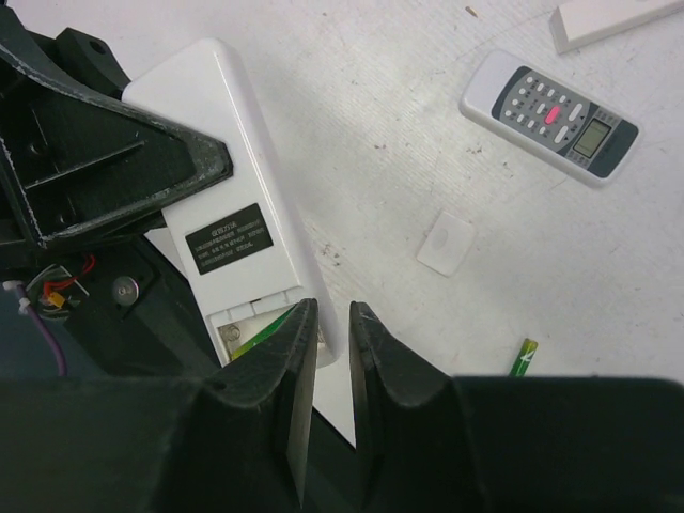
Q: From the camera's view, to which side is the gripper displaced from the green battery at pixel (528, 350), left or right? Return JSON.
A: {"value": "left"}
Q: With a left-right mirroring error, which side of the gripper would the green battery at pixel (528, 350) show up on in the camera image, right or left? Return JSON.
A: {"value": "left"}
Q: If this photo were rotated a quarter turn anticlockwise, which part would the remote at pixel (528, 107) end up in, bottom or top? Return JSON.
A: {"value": "top"}
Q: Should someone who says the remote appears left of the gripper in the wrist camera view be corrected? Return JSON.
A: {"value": "yes"}
